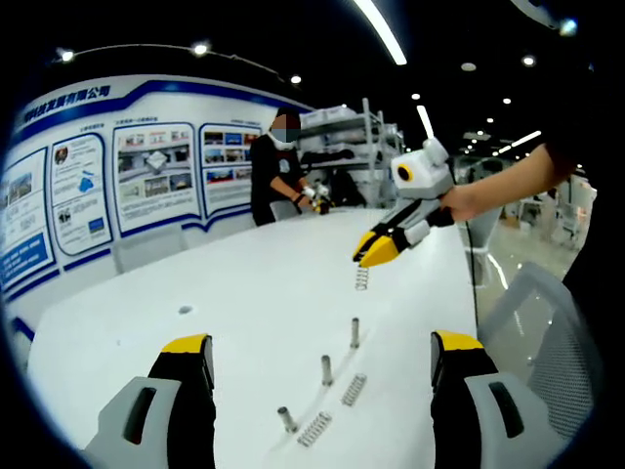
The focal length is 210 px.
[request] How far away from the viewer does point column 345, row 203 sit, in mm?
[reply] Around 2363 mm.
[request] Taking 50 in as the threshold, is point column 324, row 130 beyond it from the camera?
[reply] Yes
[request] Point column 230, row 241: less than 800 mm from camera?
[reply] No
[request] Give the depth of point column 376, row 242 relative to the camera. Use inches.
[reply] Somewhere near 9.9 in.
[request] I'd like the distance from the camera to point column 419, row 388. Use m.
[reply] Maybe 0.207 m.
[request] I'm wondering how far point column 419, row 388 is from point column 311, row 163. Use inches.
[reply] Estimated: 103.3 in.
